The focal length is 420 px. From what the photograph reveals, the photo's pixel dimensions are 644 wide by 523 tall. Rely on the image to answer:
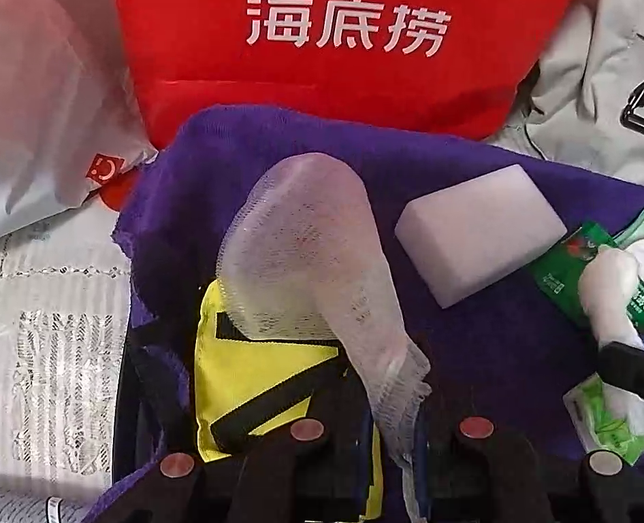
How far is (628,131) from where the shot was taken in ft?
0.699

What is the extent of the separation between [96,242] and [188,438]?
122 mm

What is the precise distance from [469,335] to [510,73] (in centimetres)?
14.7

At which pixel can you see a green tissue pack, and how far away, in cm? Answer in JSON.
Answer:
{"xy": [564, 275], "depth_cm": 21.0}

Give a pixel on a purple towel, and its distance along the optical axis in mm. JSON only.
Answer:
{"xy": [483, 347], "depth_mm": 196}

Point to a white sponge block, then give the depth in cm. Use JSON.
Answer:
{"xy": [480, 232], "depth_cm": 19.1}

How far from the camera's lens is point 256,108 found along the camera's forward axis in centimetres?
21.1

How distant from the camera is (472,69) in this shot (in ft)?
0.648

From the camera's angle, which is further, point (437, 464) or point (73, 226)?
point (73, 226)

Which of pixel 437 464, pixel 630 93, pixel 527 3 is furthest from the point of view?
pixel 630 93

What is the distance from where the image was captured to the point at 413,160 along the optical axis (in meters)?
0.221

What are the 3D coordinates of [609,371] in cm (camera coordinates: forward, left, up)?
(13.9, -11.7, -4.8)

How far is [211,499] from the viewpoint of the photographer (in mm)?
71

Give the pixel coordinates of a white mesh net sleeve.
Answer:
(313, 259)

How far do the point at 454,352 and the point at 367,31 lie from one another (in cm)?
16.1

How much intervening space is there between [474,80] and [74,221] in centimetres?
24.0

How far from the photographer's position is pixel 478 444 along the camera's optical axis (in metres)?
0.072

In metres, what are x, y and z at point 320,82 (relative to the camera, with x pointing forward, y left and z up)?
(0.204, 0.003, 0.092)

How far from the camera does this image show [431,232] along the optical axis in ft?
0.621

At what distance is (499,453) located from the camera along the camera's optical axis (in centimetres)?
6.8

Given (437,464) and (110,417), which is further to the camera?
(110,417)
